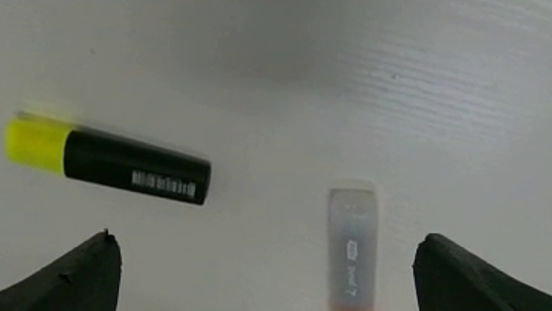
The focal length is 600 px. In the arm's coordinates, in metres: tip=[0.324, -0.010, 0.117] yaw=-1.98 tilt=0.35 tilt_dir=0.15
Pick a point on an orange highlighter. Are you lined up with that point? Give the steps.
Orange highlighter: pixel (353, 275)
Going straight down, the gripper lands at: (327, 43)
Error right in the picture ≈ 0.020 m
Error up in the picture ≈ -0.126 m
Picture right, in the arm's axes = (cos(yaw), sin(yaw)) = (cos(-1.98), sin(-1.98)) = (-0.398, -0.917)
Picture up, in the arm's axes = (-sin(yaw), cos(yaw)) = (0.917, -0.398)
Move = error right * picture right + error up * picture up = 0.020 * (-0.398, -0.917) + (-0.126) * (0.917, -0.398) = (-0.124, 0.032) m
New position = tip + move = (0.324, -0.010) + (-0.124, 0.032) = (0.200, 0.022) m
Length of the move = sqrt((-0.124)^2 + 0.032^2) = 0.128 m
Lined up (within 0.02 m)? 0.128 >= 0.02, so no
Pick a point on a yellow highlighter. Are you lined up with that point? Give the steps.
Yellow highlighter: pixel (107, 160)
Going straight down, the gripper lands at: (327, 43)
Error right in the picture ≈ -0.108 m
Error up in the picture ≈ -0.066 m
Picture right, in the arm's axes = (cos(yaw), sin(yaw)) = (cos(-1.98), sin(-1.98)) = (-0.398, -0.917)
Picture up, in the arm's axes = (-sin(yaw), cos(yaw)) = (0.917, -0.398)
Move = error right * picture right + error up * picture up = -0.108 * (-0.398, -0.917) + (-0.066) * (0.917, -0.398) = (-0.018, 0.125) m
New position = tip + move = (0.324, -0.010) + (-0.018, 0.125) = (0.306, 0.115) m
Length of the move = sqrt((-0.018)^2 + 0.125^2) = 0.126 m
Lined up (within 0.02 m)? 0.126 >= 0.02, so no
